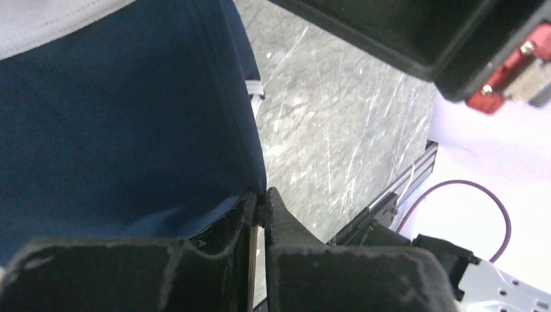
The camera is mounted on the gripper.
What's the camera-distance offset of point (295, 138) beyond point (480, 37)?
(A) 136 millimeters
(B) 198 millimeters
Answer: B
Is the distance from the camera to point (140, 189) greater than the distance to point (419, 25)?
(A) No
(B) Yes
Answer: B
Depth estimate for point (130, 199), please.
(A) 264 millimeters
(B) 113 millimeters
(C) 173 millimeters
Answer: C
